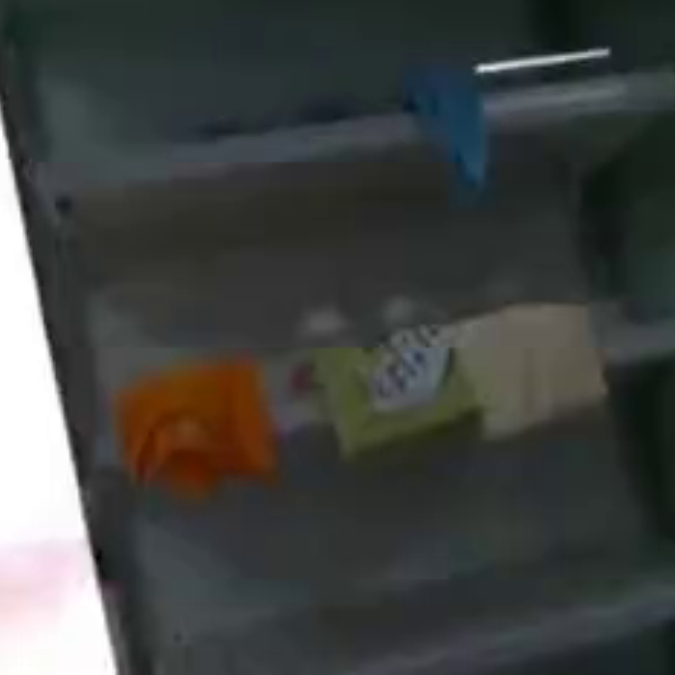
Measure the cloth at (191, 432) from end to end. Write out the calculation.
True span ≈ 18.4 cm
Edges: (121, 451), (267, 412)
Apparent span = √((267 - 121)² + (451 - 412)²) = 151 px
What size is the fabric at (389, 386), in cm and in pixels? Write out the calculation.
True span ≈ 17.8 cm
Edges: (325, 406), (456, 367)
Apparent span = √((456 - 325)² + (406 - 367)²) = 137 px
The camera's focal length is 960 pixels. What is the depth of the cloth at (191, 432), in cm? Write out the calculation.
Depth = focal length × true span / apparent span = 960 × 18.4 / 151 = 117.0 cm
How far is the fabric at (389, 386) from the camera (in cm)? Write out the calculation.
Depth = focal length × true span / apparent span = 960 × 17.8 / 137 = 124.7 cm
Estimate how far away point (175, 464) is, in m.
1.165
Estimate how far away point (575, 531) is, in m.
1.674
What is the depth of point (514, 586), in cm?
148.3
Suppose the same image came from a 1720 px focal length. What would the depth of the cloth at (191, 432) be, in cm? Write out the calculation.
Depth = focal length × true span / apparent span = 1720 × 18.4 / 151 = 209.6 cm
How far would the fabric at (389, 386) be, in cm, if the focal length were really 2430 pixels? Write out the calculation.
Depth = focal length × true span / apparent span = 2430 × 17.8 / 137 = 315.7 cm
